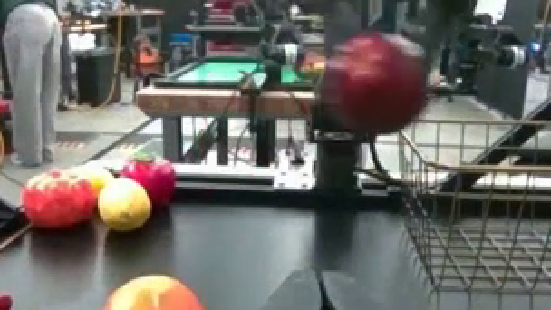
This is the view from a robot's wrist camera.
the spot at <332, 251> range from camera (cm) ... 62
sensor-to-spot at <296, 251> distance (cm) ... 61
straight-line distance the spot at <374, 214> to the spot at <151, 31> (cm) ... 483
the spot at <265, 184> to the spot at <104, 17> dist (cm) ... 476
